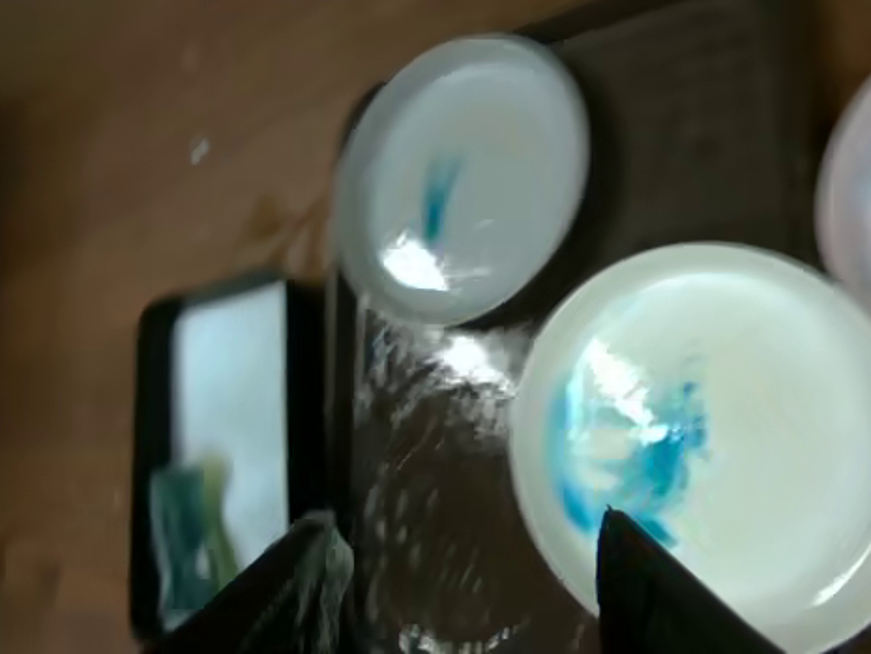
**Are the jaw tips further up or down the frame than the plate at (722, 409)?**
Down

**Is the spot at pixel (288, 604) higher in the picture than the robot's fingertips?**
No

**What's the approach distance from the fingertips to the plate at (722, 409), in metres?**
0.175m

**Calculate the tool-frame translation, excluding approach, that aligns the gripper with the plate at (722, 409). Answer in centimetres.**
Right by 12.1cm; down by 9.1cm

